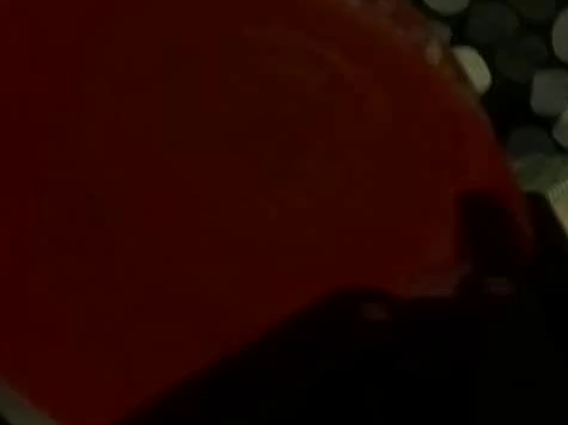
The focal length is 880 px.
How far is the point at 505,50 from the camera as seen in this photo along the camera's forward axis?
2.139 ft

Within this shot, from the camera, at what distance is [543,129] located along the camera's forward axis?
2.235ft

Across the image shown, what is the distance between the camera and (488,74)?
654 millimetres

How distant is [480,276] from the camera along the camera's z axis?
0.14 metres

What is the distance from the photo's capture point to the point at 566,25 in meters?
0.66
